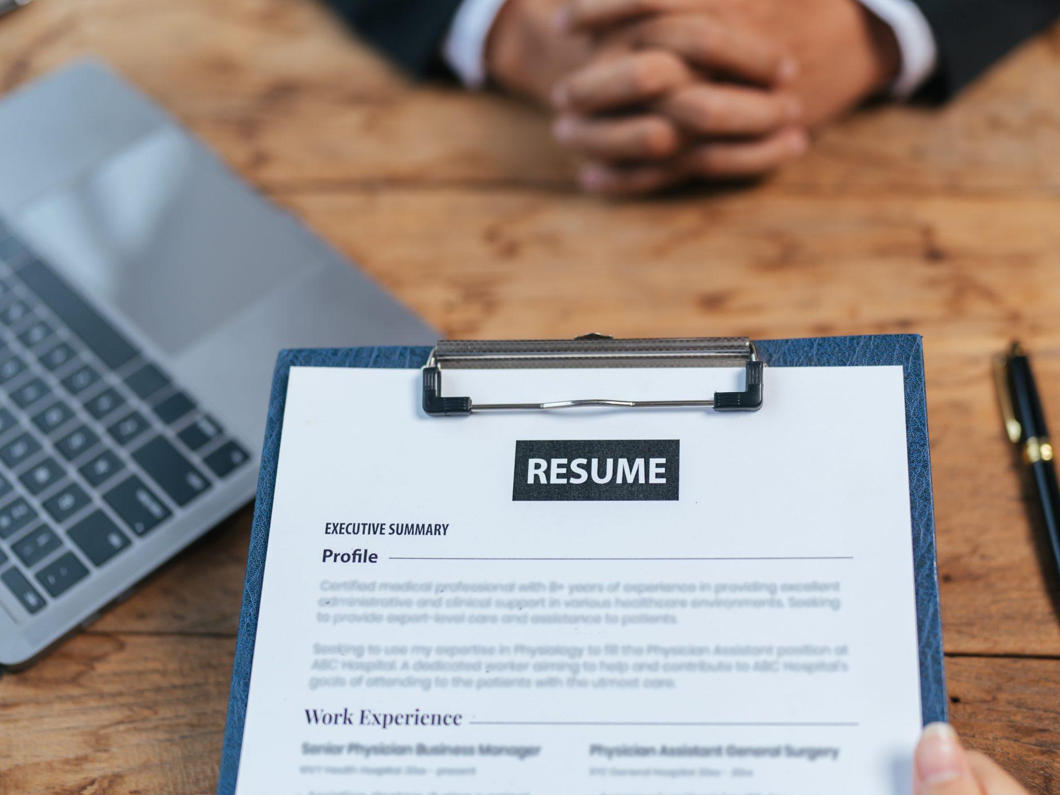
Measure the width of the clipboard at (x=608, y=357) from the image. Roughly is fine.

23 centimetres

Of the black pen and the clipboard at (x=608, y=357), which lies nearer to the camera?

the clipboard

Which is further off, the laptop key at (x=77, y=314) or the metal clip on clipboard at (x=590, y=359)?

the laptop key

